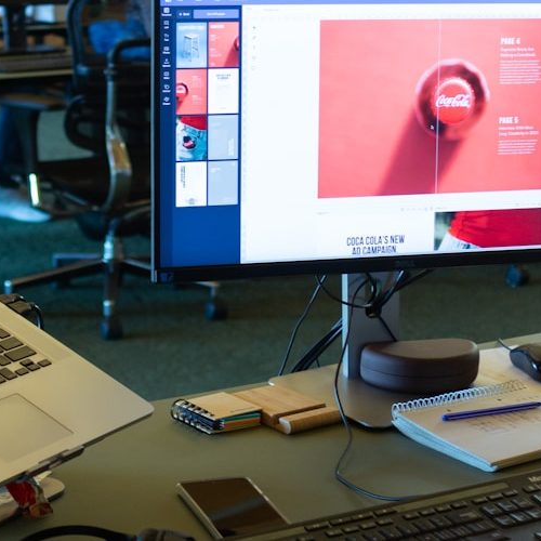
(1) i wonder if the monitor stand at pixel (366, 333) is wider than 10 cm
A: Yes B: No
Solution: A
(2) Measure how far the blue pen at pixel (490, 411) and the spiral notebook at pixel (216, 412) are from each other.
A: 67 cm B: 23 cm C: 33 cm D: 47 cm
Solution: C
